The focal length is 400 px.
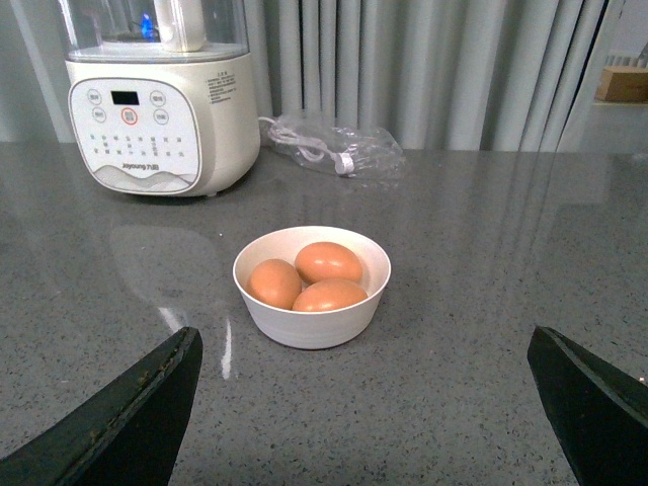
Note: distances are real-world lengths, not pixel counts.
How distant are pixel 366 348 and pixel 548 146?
0.604m

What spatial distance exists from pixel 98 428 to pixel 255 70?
66.4cm

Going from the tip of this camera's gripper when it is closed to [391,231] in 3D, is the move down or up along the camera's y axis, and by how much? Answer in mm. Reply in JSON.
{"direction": "up", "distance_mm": 41}

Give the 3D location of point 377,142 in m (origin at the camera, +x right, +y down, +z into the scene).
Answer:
(0.076, -0.154, 0.585)

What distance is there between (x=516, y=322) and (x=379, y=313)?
108 mm

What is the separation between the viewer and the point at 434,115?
70.3 centimetres

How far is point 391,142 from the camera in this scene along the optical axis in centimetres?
59.2

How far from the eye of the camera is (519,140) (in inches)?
27.90

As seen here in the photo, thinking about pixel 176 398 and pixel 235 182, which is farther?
pixel 235 182

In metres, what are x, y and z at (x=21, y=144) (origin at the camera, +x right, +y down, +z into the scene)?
(-0.563, -0.193, 0.741)

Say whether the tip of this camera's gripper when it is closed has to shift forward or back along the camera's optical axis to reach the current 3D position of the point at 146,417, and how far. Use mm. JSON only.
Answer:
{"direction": "back", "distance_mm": 24}

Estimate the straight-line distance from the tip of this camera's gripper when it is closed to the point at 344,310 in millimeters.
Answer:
163

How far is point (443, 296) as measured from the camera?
345 mm

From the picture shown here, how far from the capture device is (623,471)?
0.237ft

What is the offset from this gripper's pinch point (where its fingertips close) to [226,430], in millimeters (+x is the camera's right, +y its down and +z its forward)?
(-66, 85, 135)

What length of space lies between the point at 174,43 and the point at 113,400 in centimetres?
45.4

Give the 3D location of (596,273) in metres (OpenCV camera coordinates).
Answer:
(0.255, 0.024, 0.374)

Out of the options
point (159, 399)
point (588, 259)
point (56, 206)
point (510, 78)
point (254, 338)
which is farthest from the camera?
point (510, 78)

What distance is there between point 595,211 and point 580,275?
0.566ft

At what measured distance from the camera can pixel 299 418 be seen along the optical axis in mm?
242

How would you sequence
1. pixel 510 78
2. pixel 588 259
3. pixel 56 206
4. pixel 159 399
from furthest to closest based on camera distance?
pixel 510 78, pixel 56 206, pixel 588 259, pixel 159 399

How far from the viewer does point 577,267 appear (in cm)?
38.4

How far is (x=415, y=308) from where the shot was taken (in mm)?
331

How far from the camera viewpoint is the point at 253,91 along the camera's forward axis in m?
0.548

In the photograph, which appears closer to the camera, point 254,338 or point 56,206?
point 254,338

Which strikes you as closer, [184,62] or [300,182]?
[184,62]

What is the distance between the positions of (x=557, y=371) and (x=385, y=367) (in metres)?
0.196
